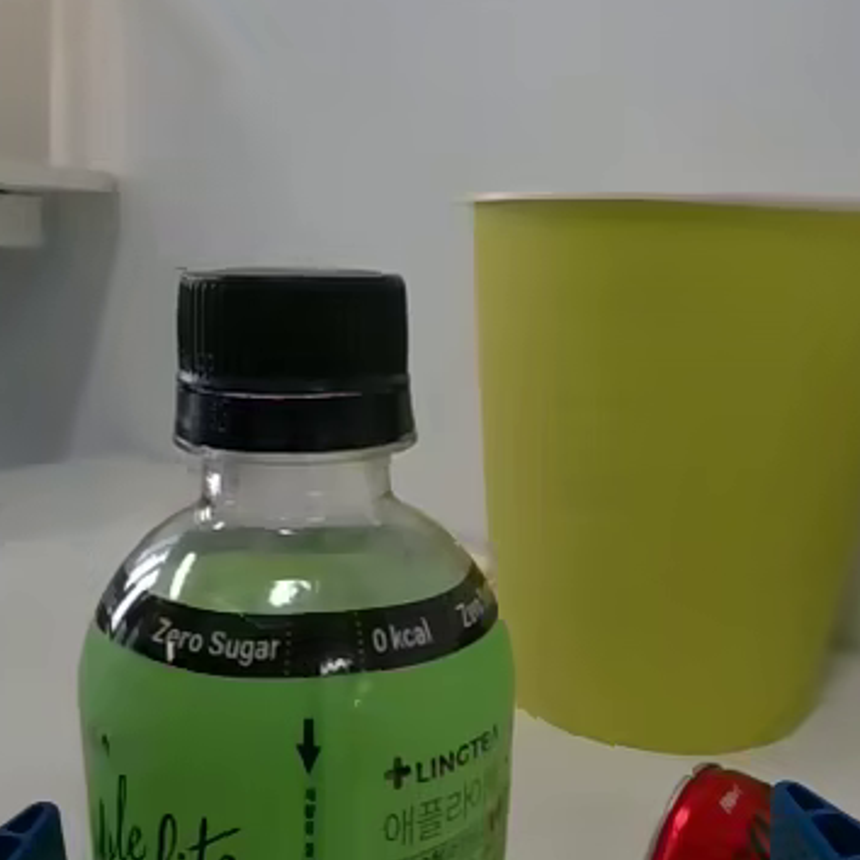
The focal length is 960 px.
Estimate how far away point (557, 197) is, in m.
0.351
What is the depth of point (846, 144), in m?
0.468
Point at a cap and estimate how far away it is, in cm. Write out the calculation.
Pixel: (261, 360)
Endpoints: (178, 360), (406, 360)
Apparent size = 406 − 178 = 228 px
Physical size ≈ 2.9 cm
Depth = focal length × physical size ÷ apparent size = 960 × 2.9 ÷ 228 = 12.2 cm
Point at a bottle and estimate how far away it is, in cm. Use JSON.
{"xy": [297, 739], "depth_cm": 11.4}
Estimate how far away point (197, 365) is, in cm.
12.0
